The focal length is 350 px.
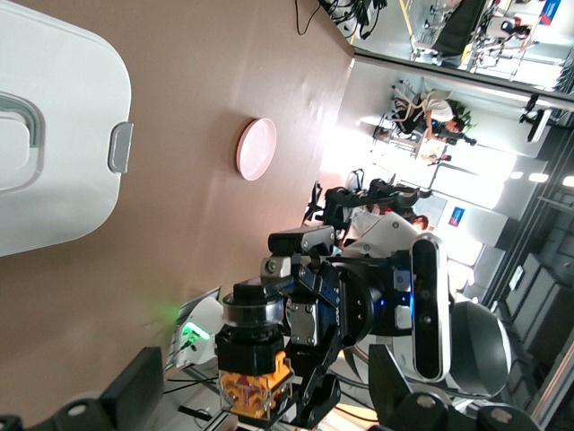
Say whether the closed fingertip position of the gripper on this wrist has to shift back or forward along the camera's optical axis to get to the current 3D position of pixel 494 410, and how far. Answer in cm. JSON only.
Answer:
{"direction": "back", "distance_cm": 6.7}

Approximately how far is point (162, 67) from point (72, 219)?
354 mm

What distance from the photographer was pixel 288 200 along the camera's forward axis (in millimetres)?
1415

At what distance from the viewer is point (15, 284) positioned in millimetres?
543

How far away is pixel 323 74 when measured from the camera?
126.7 cm

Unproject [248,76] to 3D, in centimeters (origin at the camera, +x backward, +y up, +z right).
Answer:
(-87.3, 35.9, -10.3)

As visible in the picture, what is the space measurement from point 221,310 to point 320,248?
879mm

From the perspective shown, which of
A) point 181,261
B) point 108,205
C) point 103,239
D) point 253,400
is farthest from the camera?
point 181,261

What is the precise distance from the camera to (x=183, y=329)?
102.7 cm

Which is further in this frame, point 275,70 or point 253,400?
point 275,70

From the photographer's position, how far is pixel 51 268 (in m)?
0.588

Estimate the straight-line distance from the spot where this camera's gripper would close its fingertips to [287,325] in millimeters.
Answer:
99

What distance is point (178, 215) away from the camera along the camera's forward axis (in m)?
0.828

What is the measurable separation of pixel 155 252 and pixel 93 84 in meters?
0.492

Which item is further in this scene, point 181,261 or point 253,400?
point 181,261

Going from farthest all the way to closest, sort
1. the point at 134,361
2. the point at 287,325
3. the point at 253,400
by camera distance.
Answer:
1. the point at 287,325
2. the point at 253,400
3. the point at 134,361

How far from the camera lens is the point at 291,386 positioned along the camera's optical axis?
0.238m

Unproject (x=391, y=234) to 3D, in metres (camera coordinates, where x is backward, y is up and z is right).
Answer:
(-0.352, -0.016, 0.103)

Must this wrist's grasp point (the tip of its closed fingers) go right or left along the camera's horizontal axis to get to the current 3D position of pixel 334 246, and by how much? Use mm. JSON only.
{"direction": "right", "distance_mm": 51}

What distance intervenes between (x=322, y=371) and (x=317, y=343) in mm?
20

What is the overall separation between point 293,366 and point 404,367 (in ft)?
0.590

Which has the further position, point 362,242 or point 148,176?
point 148,176

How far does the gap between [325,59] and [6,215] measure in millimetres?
1118

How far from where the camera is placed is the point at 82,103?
0.376 m

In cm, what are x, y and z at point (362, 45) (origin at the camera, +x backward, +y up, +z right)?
(-144.9, 72.9, 30.6)

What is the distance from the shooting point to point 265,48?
89.2cm

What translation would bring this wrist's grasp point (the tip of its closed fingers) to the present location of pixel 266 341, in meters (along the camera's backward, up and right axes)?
(-0.042, -0.010, -0.003)
